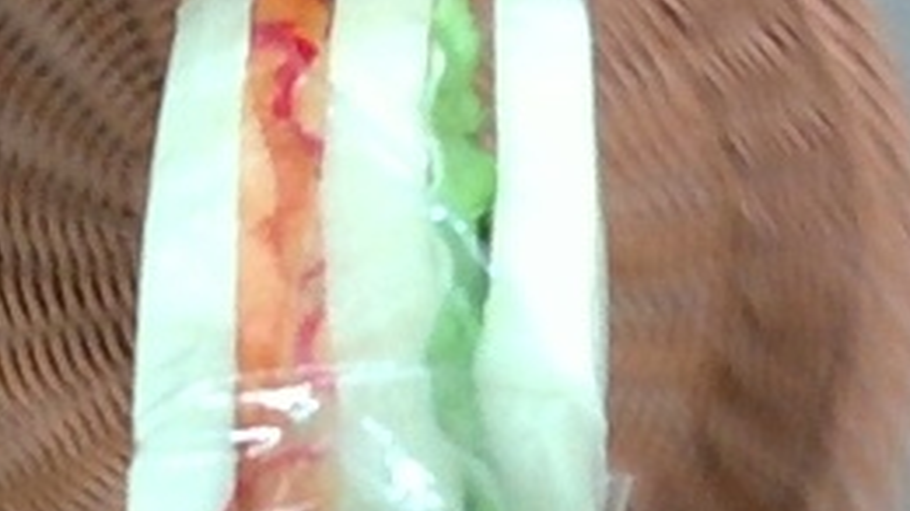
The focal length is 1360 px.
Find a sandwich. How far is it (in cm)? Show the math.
Position in the image: (365, 404)
Endpoints: (131, 486), (604, 498)
Span in the image = sqrt((604 - 131)^2 + (498 - 486)^2) = 473 px
Actual span: about 3.8 cm
Depth = focal length * actual span / span in the image = 1360 * 3.8 / 473 = 10.9 cm
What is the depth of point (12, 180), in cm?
32.8
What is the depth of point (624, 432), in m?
0.340
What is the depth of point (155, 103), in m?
0.326
